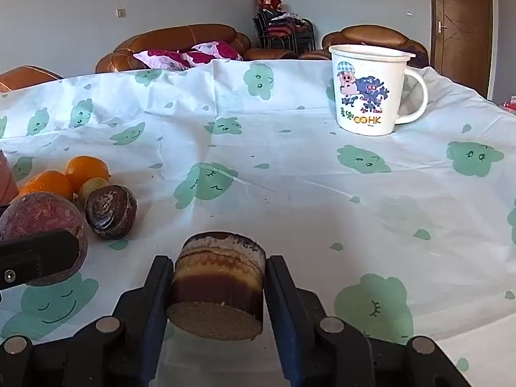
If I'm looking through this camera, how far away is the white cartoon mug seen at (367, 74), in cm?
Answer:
Close to 30 cm.
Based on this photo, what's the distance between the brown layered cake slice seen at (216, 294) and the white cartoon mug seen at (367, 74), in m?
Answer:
I'd say 0.30 m.
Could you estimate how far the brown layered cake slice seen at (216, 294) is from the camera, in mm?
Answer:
The depth is 94 mm.
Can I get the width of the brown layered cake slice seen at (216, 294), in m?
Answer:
Around 0.03 m, I'd say.
